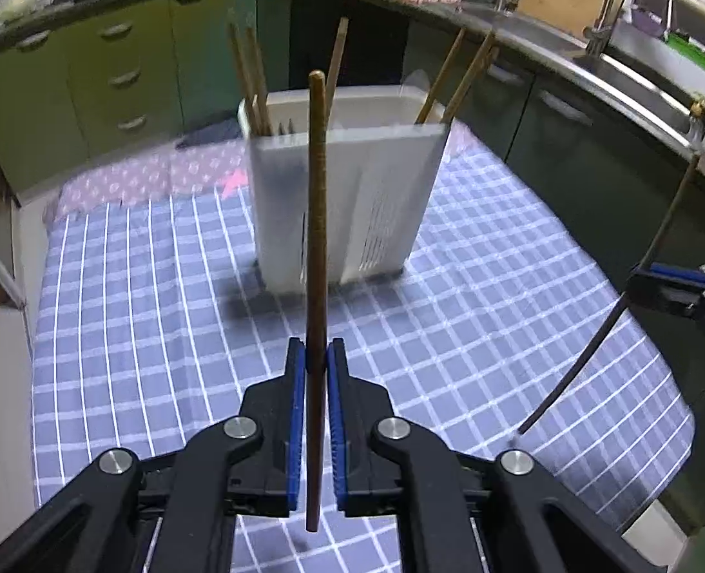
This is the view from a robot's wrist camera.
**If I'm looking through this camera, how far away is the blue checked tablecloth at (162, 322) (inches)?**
12.3 inches.

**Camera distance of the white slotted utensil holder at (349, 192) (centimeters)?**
27.2 centimeters.

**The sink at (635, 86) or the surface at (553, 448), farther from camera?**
The sink at (635, 86).

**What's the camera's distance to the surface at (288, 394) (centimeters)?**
9.3 centimeters.

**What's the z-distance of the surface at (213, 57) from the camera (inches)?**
57.7 inches.

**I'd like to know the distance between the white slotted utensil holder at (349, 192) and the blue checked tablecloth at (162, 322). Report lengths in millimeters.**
192 millimeters.

